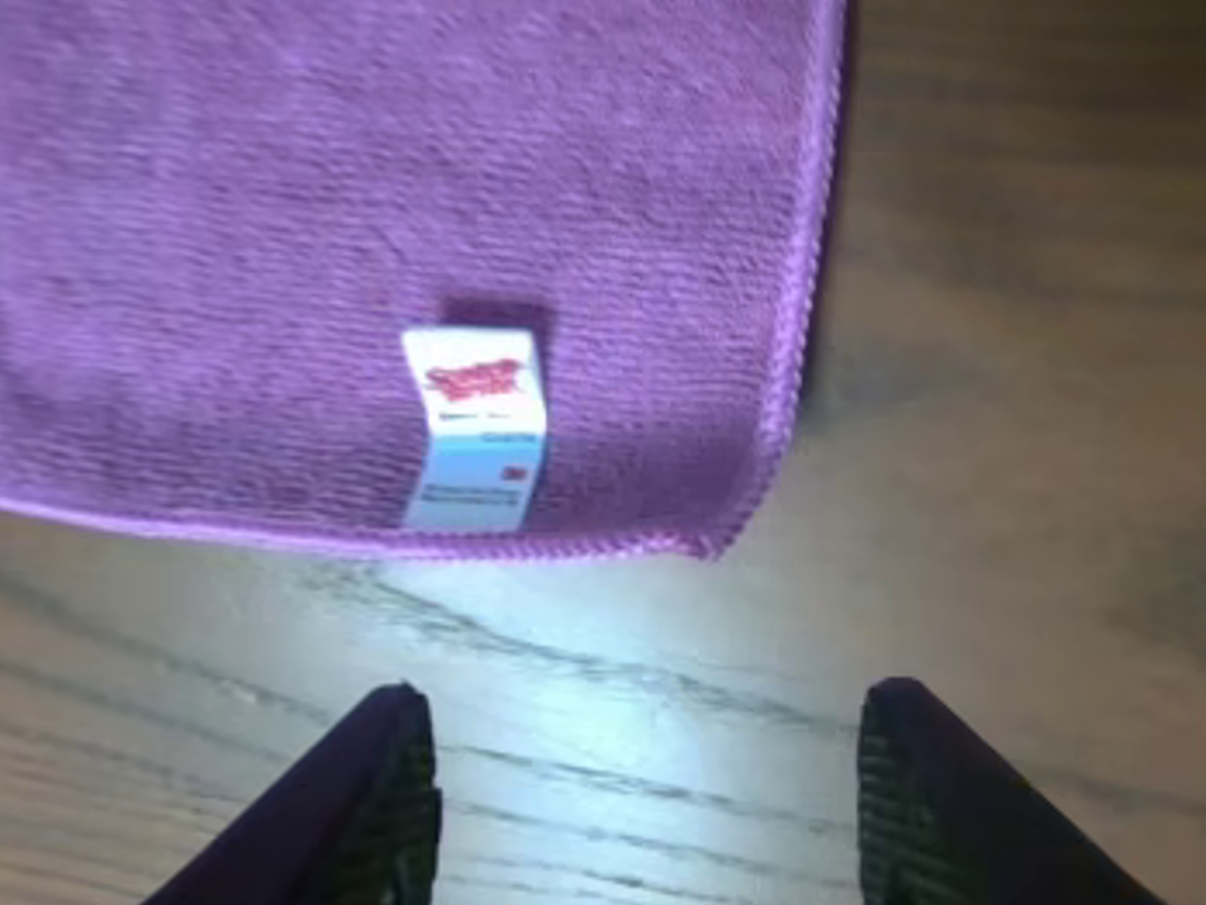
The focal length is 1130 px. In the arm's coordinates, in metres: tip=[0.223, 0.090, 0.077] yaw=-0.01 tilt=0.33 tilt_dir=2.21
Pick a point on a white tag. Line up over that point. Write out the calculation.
White tag: at (478, 374)
Where the gripper would land: (744, 487)
Offset right in the picture ≈ -0.044 m
Offset up in the picture ≈ 0.017 m
Picture right, in the arm's axes = (cos(yaw), sin(yaw)) = (cos(-0.01), sin(-0.01)) = (1.000, -0.010)
Picture up, in the arm's axes = (-sin(yaw), cos(yaw)) = (0.010, 1.000)
Move = offset right · picture right + offset up · picture up = -0.044 · (1.000, -0.010) + 0.017 · (0.010, 1.000) = (-0.044, 0.017) m
Target = tip + move = (0.223, 0.090) + (-0.044, 0.017) = (0.179, 0.107) m
Distance to move = √((-0.044)² + 0.017²) = 0.047 m
Lined up to begin with (within 0.02 m)? 0.047 ≥ 0.02, so no
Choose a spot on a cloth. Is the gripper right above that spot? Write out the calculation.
Cloth: at (126, 67)
Where the gripper would land: (744, 487)
Offset right in the picture ≈ -0.107 m
Offset up in the picture ≈ 0.067 m
Picture right, in the arm's axes = (cos(yaw), sin(yaw)) = (cos(-0.01), sin(-0.01)) = (1.000, -0.010)
Picture up, in the arm's axes = (-sin(yaw), cos(yaw)) = (0.010, 1.000)
Move = offset right · picture right + offset up · picture up = -0.107 · (1.000, -0.010) + 0.067 · (0.010, 1.000) = (-0.106, 0.068) m
Target = tip + move = (0.223, 0.090) + (-0.106, 0.068) = (0.117, 0.158) m
Distance to move = √((-0.106)² + 0.068²) = 0.126 m
Lined up (within 0.02 m)? 0.126 ≥ 0.02, so no
